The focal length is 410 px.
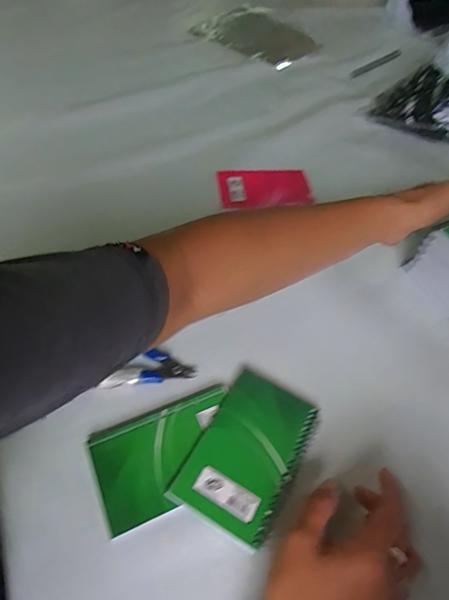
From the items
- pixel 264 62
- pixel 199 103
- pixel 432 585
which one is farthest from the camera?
pixel 264 62

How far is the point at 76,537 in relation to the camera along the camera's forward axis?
30.8 cm

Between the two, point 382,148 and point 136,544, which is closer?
point 136,544

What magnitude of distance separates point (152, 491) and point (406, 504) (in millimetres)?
202

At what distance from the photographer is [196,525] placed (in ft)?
1.041

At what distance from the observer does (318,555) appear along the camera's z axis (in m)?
0.268

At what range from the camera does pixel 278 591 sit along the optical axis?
262mm

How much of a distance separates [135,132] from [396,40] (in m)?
0.624

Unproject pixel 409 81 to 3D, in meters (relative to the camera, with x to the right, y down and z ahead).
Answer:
(0.292, -0.345, 0.644)

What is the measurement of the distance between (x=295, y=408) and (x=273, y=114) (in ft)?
1.789

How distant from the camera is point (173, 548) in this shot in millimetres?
310

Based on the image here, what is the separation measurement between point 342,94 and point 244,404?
0.671m

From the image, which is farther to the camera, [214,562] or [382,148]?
[382,148]

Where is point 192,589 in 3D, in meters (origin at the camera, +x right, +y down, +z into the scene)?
(-0.023, 0.210, 0.297)

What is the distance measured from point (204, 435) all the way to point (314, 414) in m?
0.103

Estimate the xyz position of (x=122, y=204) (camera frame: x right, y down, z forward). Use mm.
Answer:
(-162, -152, 648)

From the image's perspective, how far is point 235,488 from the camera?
32.9 centimetres

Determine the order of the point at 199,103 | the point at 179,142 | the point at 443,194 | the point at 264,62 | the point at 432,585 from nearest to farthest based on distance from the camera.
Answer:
the point at 432,585
the point at 443,194
the point at 179,142
the point at 199,103
the point at 264,62

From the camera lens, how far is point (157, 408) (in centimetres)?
37.4

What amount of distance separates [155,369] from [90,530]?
0.467 ft

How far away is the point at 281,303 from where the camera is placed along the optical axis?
17.29 inches

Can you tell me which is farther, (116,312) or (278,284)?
(278,284)

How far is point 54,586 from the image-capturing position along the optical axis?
29.2cm
